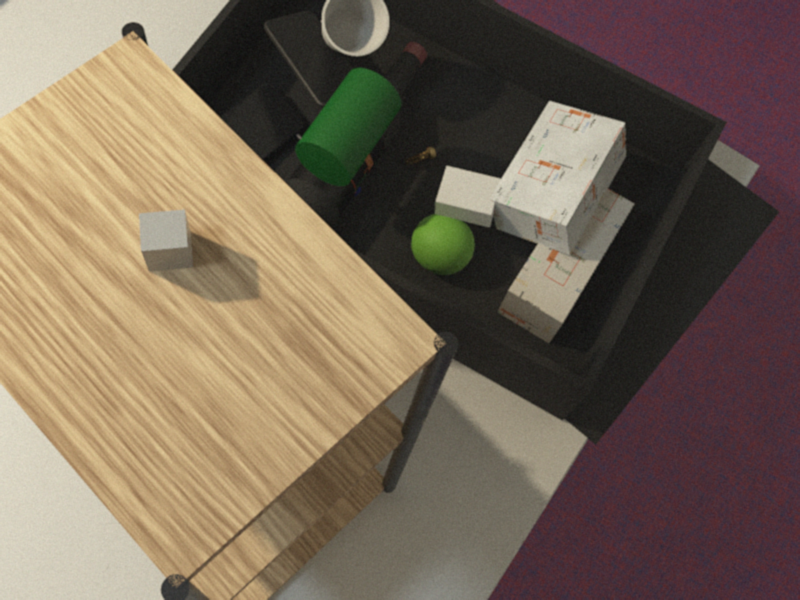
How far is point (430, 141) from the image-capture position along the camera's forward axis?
125.5 centimetres

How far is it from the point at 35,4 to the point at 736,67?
5.576ft

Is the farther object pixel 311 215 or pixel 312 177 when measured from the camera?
pixel 312 177

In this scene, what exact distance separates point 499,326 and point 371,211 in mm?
218

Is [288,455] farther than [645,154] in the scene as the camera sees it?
No

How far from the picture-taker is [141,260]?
25.06 inches

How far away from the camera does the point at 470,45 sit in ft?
4.202

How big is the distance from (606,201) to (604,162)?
70 millimetres

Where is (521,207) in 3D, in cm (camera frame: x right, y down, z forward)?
(13.9, -10.6, 109.4)

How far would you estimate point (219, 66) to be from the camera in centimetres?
121.5

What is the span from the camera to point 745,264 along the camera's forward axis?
2.142m

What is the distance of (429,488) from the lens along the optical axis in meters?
1.090

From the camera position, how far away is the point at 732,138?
226.6cm

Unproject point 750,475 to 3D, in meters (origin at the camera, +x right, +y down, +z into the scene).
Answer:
(0.719, 0.360, 1.960)

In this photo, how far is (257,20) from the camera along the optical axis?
1.250m

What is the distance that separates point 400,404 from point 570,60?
0.483m

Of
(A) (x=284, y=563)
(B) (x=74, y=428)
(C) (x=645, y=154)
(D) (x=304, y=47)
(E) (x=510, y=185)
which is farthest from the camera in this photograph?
(C) (x=645, y=154)

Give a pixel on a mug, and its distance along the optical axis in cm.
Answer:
[348,127], 104.2 cm

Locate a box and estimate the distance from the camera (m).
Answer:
(466, 196), 1.114 m
